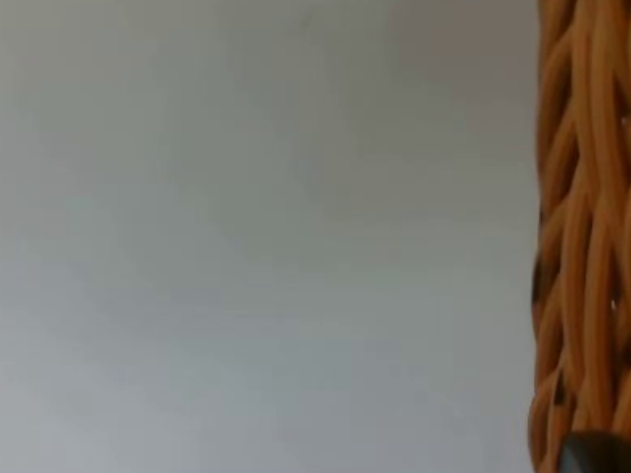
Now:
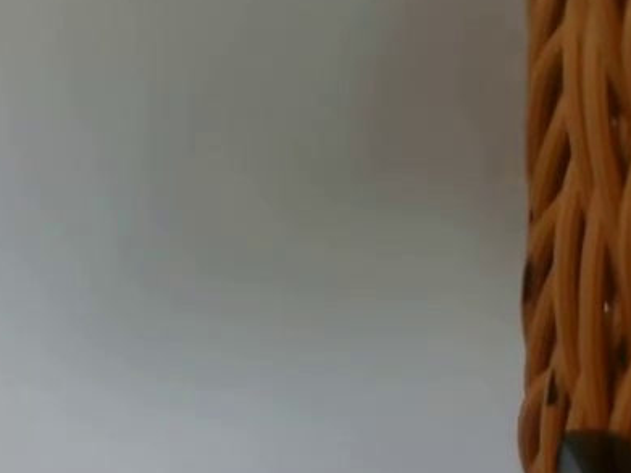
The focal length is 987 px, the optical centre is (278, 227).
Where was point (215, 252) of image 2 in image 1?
[175, 260]
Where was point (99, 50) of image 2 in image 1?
[86, 79]
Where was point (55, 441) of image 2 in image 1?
[26, 417]
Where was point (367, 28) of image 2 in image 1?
[314, 76]
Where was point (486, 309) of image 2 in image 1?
[410, 327]
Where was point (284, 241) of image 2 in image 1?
[236, 254]
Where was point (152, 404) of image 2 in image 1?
[113, 390]
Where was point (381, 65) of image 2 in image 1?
[326, 109]
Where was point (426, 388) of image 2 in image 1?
[355, 395]
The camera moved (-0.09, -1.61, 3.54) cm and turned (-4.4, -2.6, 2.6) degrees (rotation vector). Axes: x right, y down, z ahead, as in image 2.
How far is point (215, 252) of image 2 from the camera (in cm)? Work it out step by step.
Same point in image 1: (175, 260)
Lens distortion: small
With the camera's turn undone = (175, 260) rotated by (4.4, 2.6, -2.6) degrees = (220, 188)
Shift in y = 188 − 252 = -64 px
Pixels from centre = 188 − 227 = -39 px
Depth = (focal length × move down − pixels from centre × move ahead) ÷ shift = (987 × (-1.61) − (-39) × 3.54) ÷ (-64) = (-1589.07 − (-138.06)) ÷ (-64) = -1451.01 ÷ (-64) = 22.7 cm
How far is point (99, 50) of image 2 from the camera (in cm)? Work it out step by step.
Same point in image 1: (86, 79)
Lens distortion: small
With the camera's turn undone = (86, 79) rotated by (4.4, 2.6, -2.6) degrees = (121, 10)
Shift in y = 10 − 50 = -40 px
Pixels from centre = 10 − 227 = -217 px
Depth = (focal length × move down − pixels from centre × move ahead) ÷ shift = (987 × (-1.61) − (-217) × 3.54) ÷ (-40) = (-1589.07 − (-768.18)) ÷ (-40) = -820.89 ÷ (-40) = 20.5 cm
